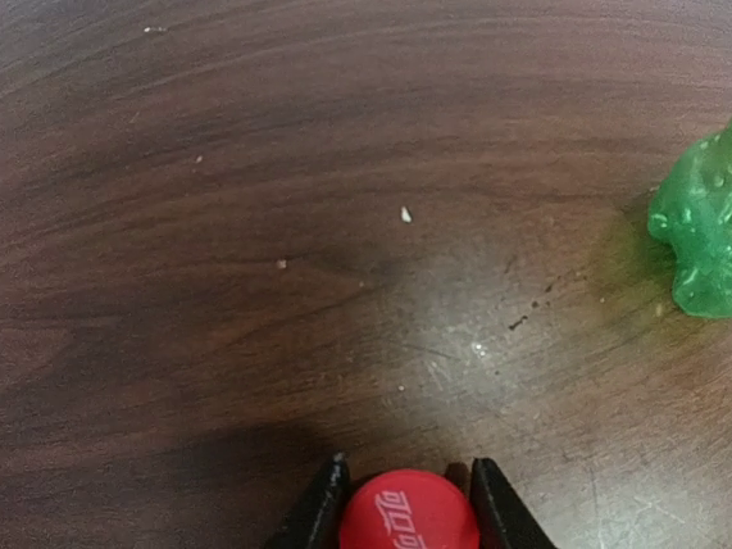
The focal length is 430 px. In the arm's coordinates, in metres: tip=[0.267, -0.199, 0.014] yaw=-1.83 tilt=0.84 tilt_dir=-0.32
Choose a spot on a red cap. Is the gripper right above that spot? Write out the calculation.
Red cap: pixel (408, 509)
Spot straight below the gripper: (410, 477)
Error right in the picture ~ -0.002 m
Error up in the picture ~ -0.005 m
Picture right, in the arm's axes = (cos(yaw), sin(yaw)) = (cos(-1.83), sin(-1.83)) = (-0.256, -0.967)
Picture up, in the arm's axes = (-sin(yaw), cos(yaw)) = (0.967, -0.256)
Move = error right * picture right + error up * picture up = -0.002 * (-0.256, -0.967) + (-0.005) * (0.967, -0.256) = (-0.004, 0.003) m
New position = tip + move = (0.267, -0.199) + (-0.004, 0.003) = (0.263, -0.196) m
Length of the move = sqrt((-0.004)**2 + 0.003**2) = 0.005 m
Lined up (within 0.02 m)? 0.005 < 0.02, so yes
